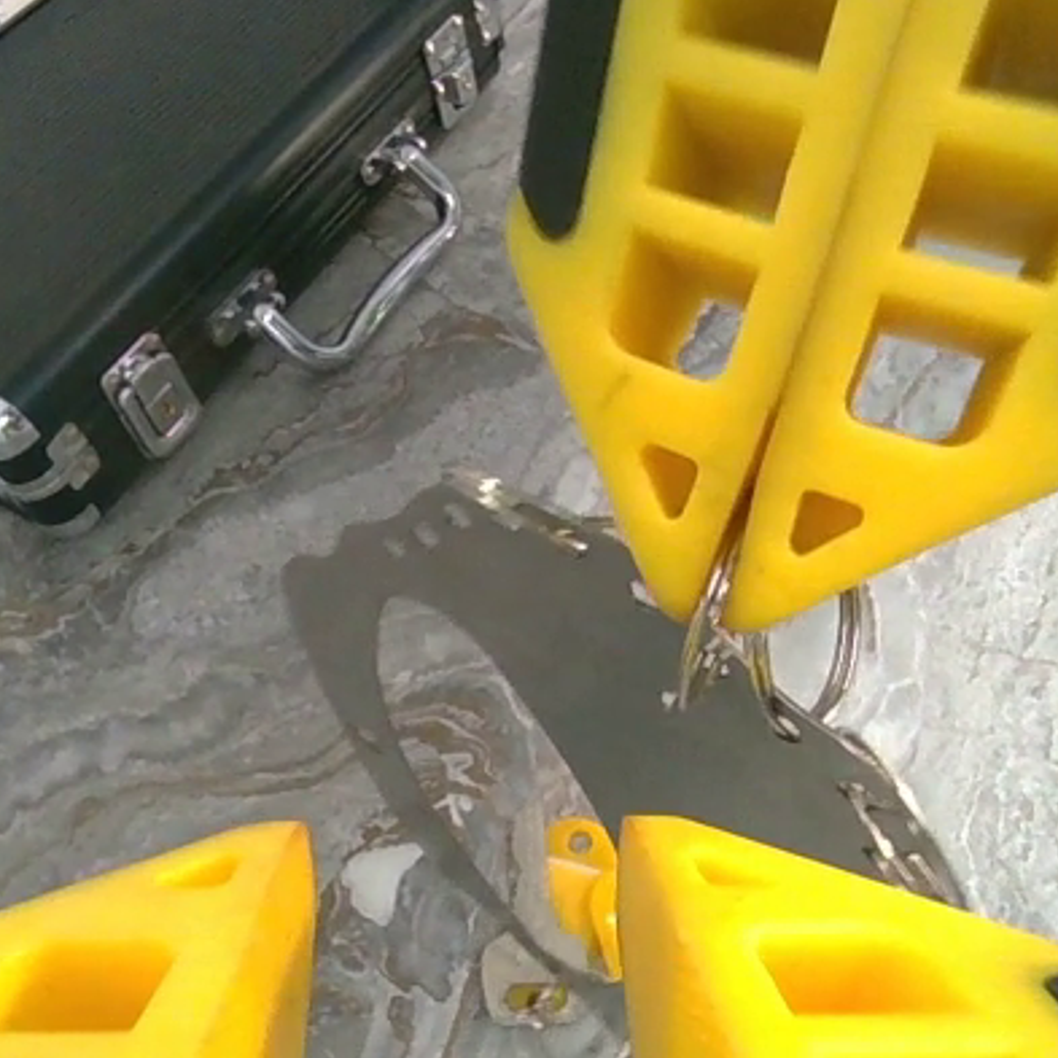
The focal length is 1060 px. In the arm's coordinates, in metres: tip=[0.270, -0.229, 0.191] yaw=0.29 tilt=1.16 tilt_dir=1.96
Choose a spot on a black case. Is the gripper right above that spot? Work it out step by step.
Black case: at (14, 286)
Going straight down, the gripper lands: below the image
Gap right in the image ≈ -0.174 m
Gap up in the image ≈ 0.243 m
Image right, in the arm's axes = (cos(yaw), sin(yaw)) = (cos(0.29), sin(0.29)) = (0.958, 0.286)
Image up, in the arm's axes = (-sin(yaw), cos(yaw)) = (-0.286, 0.958)
Move = gap right · image right + gap up · image up = -0.174 · (0.958, 0.286) + 0.243 · (-0.286, 0.958) = (-0.236, 0.183) m
Goal = tip + move = (0.270, -0.229) + (-0.236, 0.183) = (0.034, -0.046) m
Distance to move = √((-0.236)² + 0.183²) = 0.299 m
Lined up (within 0.02 m)? 0.299 ≥ 0.02, so no
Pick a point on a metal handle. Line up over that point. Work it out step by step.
Metal handle: at (405, 157)
Going straight down, the gripper lands: below the image
Gap right in the image ≈ -0.051 m
Gap up in the image ≈ 0.332 m
Image right, in the arm's axes = (cos(yaw), sin(yaw)) = (cos(0.29), sin(0.29)) = (0.958, 0.286)
Image up, in the arm's axes = (-sin(yaw), cos(yaw)) = (-0.286, 0.958)
Move = gap right · image right + gap up · image up = -0.051 · (0.958, 0.286) + 0.332 · (-0.286, 0.958) = (-0.144, 0.303) m
Goal = tip + move = (0.270, -0.229) + (-0.144, 0.303) = (0.126, 0.074) m
Distance to move = √((-0.144)² + 0.303²) = 0.335 m
Lined up to begin with (within 0.02 m)? 0.335 ≥ 0.02, so no
